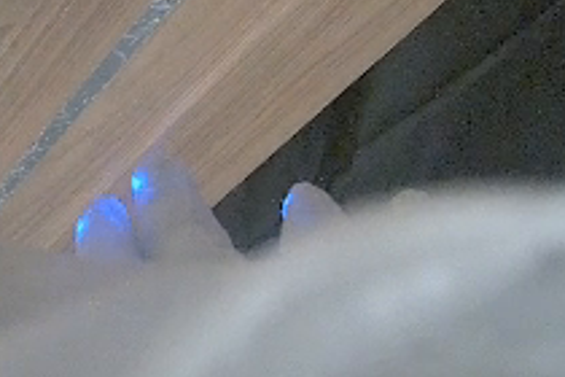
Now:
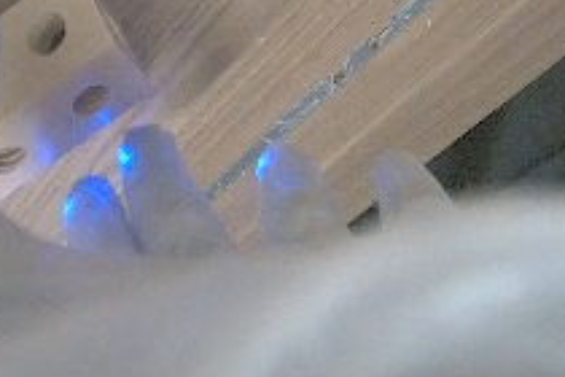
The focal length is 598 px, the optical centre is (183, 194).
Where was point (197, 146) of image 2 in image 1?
[48, 43]
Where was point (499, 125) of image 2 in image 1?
[365, 84]
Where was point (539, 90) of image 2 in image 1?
[397, 53]
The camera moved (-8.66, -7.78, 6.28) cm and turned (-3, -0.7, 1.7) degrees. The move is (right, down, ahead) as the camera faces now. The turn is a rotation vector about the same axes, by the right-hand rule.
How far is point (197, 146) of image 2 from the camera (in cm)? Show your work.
In image 1: (48, 43)
Lens distortion: small, but non-square pixels can throw off triangulation
Estimated depth ≈ 29.2 cm
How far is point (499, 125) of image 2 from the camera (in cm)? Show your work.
In image 1: (365, 84)
Lens distortion: small, but non-square pixels can throw off triangulation
Estimated depth ≈ 50.1 cm
